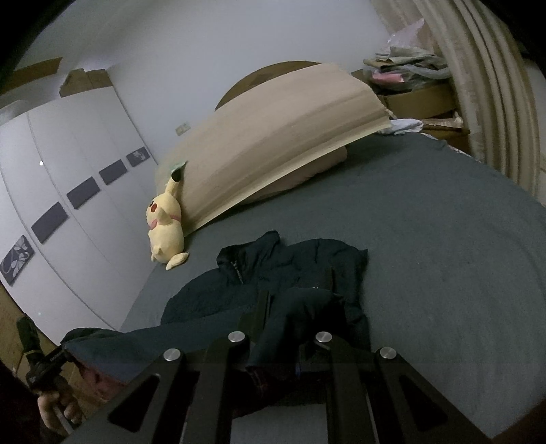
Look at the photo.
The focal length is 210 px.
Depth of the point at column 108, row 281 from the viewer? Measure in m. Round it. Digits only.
1.19

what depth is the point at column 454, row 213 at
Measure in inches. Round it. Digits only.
13

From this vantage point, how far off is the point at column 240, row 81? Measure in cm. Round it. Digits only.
141

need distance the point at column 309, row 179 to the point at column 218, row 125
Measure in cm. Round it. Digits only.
47

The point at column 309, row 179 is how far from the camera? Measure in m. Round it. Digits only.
0.83

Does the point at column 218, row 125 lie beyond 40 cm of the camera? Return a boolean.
true

